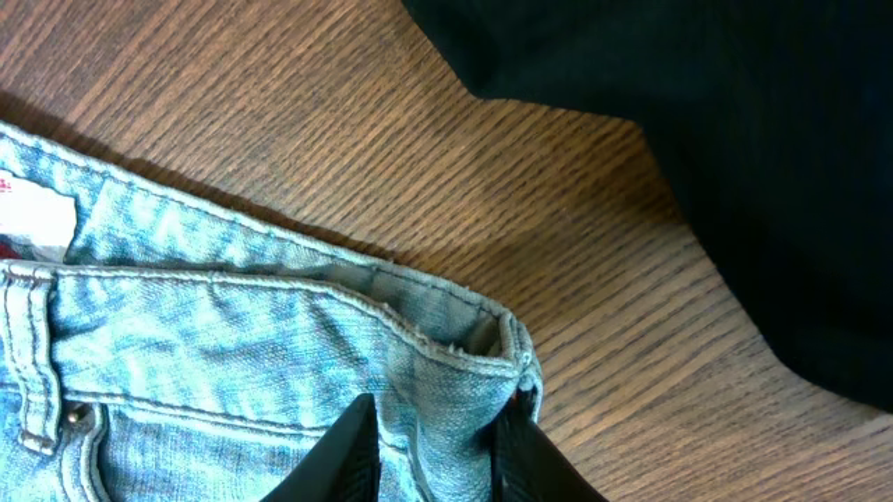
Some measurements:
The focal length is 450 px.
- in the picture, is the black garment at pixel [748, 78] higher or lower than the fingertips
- Higher
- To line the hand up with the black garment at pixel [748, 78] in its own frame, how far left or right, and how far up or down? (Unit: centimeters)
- Right 5.5 cm, then up 6.6 cm
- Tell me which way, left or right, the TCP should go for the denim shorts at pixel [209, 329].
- Left
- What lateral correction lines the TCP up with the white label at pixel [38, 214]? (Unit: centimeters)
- Left 10.5 cm
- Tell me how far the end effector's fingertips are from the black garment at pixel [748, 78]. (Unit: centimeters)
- Approx. 8.7 cm
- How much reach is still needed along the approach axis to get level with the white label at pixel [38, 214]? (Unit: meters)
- Approx. 0.038 m
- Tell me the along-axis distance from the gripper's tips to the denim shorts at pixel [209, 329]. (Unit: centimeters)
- Approx. 2.5 cm
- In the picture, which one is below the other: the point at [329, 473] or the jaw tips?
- The point at [329, 473]
